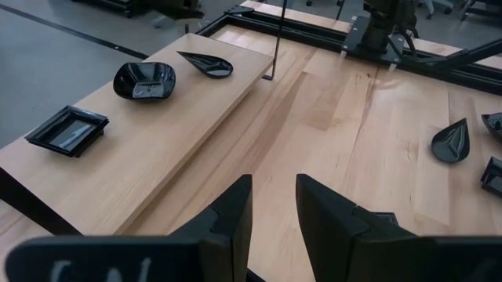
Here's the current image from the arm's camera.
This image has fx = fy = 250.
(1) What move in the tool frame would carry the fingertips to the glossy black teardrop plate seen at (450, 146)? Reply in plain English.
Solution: The TCP reaches the glossy black teardrop plate seen at (450, 146) after a tool-frame translation of 11.4in right, 3.1in down and 10.3in forward.
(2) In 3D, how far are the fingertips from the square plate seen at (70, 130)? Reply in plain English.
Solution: Measured from the fingertips, the square plate seen at (70, 130) is 11.9in away.
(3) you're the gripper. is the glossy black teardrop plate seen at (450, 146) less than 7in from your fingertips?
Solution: no
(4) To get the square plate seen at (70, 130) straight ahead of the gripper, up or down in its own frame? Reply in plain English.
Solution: To aim directly at the square plate seen at (70, 130), the end effector must shift, in its own frame, down.
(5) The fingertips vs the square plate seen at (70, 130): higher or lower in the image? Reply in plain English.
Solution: In the image, the fingertips appear lower than the square plate seen at (70, 130).
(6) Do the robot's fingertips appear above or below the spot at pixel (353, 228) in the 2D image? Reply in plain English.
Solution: The robot's fingertips appear above the spot at pixel (353, 228) in the 2D image.
